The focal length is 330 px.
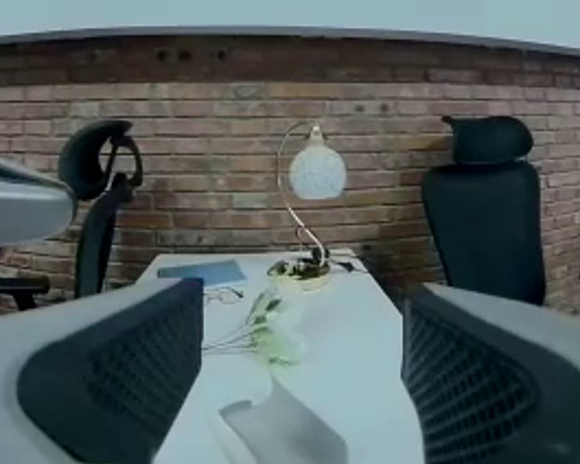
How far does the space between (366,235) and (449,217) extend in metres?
0.296

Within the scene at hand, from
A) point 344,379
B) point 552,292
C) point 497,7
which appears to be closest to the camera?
point 344,379

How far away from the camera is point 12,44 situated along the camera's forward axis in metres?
0.851

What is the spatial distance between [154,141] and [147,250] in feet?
1.169

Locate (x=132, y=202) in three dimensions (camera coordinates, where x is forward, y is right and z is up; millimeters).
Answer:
(1030, -506, 76)

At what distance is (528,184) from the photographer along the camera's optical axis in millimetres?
956

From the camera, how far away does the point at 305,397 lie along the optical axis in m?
0.495

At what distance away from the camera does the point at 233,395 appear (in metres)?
0.497

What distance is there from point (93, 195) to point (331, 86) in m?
0.739

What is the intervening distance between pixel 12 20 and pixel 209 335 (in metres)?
1.072

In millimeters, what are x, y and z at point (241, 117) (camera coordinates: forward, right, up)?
(973, -152, 346)

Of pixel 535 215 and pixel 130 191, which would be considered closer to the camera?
pixel 130 191

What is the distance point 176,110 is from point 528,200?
3.860ft

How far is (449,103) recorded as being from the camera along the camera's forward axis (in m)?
1.001

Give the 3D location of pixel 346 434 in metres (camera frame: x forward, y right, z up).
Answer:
(0.423, 0.069, -0.264)

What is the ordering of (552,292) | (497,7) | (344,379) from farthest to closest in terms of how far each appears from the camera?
(552,292)
(497,7)
(344,379)

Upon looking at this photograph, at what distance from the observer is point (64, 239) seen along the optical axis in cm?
105.2

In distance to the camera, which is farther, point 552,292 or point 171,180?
point 552,292

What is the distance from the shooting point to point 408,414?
17.37 inches

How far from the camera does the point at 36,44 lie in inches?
33.80

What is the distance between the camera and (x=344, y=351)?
0.593 metres

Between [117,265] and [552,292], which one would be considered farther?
[552,292]

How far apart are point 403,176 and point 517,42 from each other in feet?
2.024
